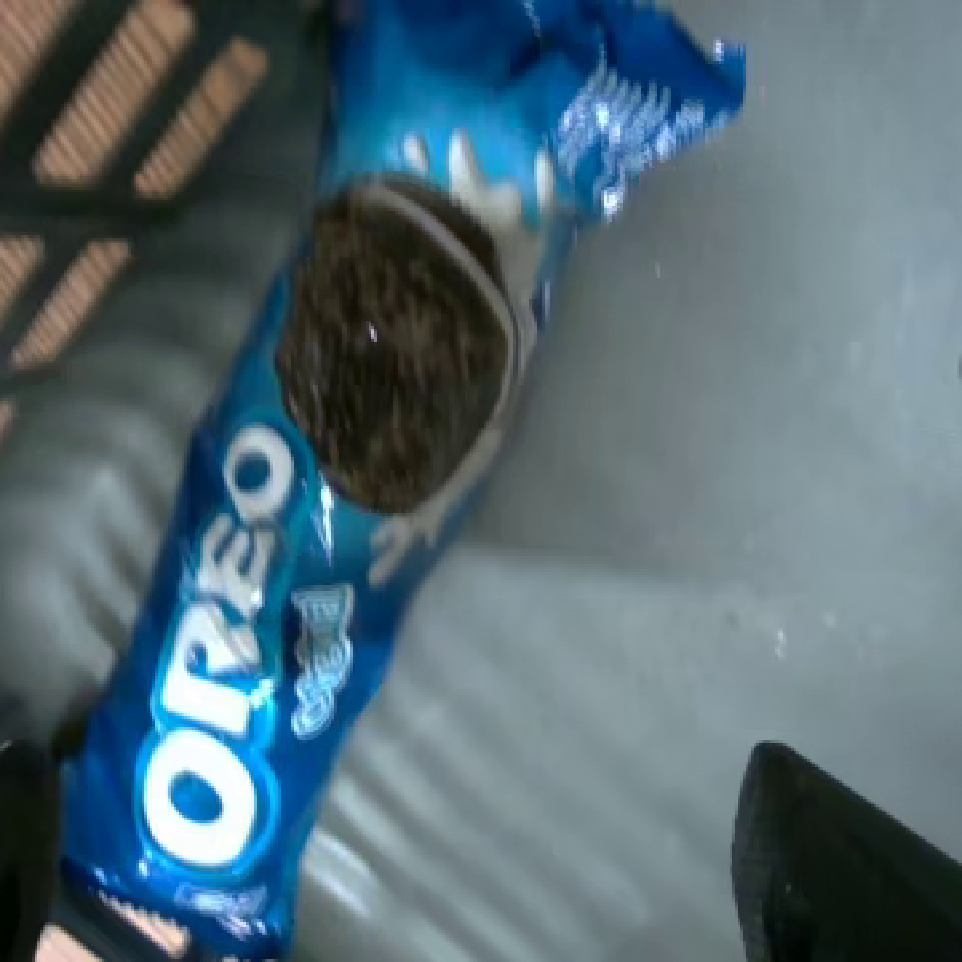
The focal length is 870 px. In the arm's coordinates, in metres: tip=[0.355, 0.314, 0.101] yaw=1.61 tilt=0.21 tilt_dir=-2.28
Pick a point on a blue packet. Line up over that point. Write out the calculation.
Blue packet: at (517, 102)
Going straight down, the gripper lands at: (429, 592)
Error right in the image ≈ 0.010 m
Error up in the image ≈ 0.074 m
Image right, in the arm's axes = (cos(yaw), sin(yaw)) = (cos(1.61), sin(1.61)) = (-0.039, 0.999)
Image up, in the arm's axes = (-sin(yaw), cos(yaw)) = (-0.999, -0.039)
Move = error right · image right + error up · image up = 0.010 · (-0.039, 0.999) + 0.074 · (-0.999, -0.039) = (-0.074, 0.007) m
Target = tip + move = (0.355, 0.314) + (-0.074, 0.007) = (0.281, 0.321) m
Length of the move = √((-0.074)² + 0.007²) = 0.074 m
Lined up before the move (within 0.02 m)? 0.074 ≥ 0.02, so no
